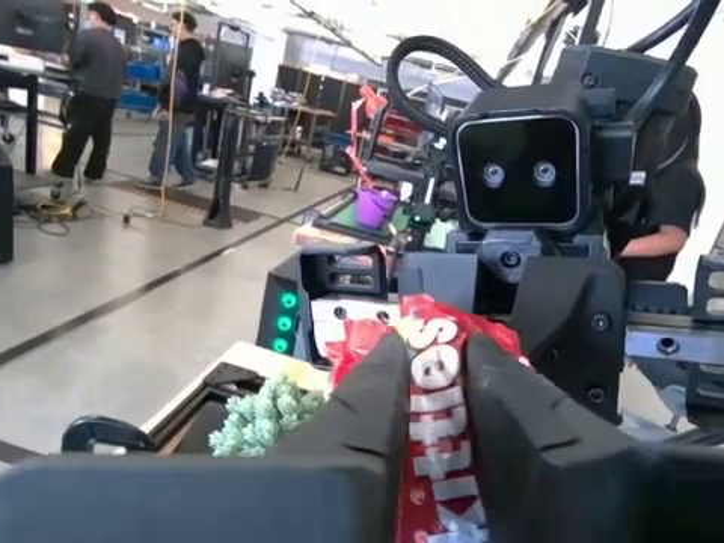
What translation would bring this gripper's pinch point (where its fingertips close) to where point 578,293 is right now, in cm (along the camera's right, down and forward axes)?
(4.9, -1.3, 3.4)

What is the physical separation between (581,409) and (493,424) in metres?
0.01

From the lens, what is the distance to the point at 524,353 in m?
0.14

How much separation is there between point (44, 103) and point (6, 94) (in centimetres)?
32.0

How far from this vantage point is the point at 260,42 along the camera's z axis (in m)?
5.21

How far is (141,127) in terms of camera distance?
5.90 m

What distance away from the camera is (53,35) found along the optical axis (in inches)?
139.57

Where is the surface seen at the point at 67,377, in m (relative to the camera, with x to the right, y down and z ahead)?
(-1.231, 0.447, 2.099)

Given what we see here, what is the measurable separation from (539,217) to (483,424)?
0.375ft

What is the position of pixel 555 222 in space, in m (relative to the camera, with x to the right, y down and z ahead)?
(0.071, -0.018, 0.175)

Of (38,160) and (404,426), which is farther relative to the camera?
(38,160)

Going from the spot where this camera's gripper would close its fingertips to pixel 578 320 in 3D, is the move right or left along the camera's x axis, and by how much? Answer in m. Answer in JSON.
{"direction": "right", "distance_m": 0.051}

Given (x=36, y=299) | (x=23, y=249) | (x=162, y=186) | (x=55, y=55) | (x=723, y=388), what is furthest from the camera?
(x=162, y=186)

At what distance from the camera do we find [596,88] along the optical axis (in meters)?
0.20

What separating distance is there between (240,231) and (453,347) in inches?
177.21

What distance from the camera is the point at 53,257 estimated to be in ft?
10.31

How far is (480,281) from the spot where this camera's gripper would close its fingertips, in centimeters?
6.6

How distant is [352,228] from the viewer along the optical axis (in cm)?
191.4

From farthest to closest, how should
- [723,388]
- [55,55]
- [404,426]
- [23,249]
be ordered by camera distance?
[55,55], [23,249], [723,388], [404,426]

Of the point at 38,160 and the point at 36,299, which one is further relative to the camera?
the point at 38,160

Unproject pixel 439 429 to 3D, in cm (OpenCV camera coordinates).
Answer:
(1.5, 3.0, 9.1)

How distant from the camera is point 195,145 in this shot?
4976 millimetres

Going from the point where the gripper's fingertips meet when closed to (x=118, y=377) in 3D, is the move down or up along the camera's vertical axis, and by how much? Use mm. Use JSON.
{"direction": "down", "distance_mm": 443}

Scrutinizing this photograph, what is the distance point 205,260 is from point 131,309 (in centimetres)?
96.7

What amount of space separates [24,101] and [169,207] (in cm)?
133.1

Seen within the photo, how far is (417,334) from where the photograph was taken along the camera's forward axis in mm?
100

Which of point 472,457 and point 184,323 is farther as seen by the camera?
point 184,323
